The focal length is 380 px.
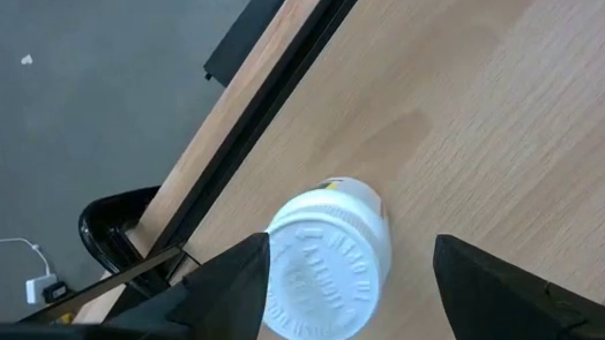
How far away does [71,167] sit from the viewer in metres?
1.094

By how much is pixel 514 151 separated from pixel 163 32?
0.993 m

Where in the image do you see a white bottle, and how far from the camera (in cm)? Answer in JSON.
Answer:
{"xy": [326, 266], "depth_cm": 9.9}

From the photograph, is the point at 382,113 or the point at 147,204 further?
the point at 147,204

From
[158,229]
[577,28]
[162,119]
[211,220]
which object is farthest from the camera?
[162,119]

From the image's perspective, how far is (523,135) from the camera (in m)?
0.175

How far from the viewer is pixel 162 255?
0.638 feet

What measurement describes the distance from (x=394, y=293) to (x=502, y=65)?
5.01 inches

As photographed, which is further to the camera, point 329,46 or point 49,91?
point 49,91

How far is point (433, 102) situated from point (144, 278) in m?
0.192

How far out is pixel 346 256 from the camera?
0.097 m

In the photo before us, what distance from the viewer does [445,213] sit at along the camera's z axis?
0.612 ft

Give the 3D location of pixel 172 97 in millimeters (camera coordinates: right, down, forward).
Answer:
(-335, -188, 1000)

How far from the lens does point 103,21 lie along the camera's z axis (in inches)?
40.38

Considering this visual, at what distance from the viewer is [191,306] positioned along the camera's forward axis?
6.4 cm

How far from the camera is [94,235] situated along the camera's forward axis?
233 millimetres

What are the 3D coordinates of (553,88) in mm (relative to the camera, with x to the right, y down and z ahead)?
(119, -39, 171)

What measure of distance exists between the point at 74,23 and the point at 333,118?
111.6 cm
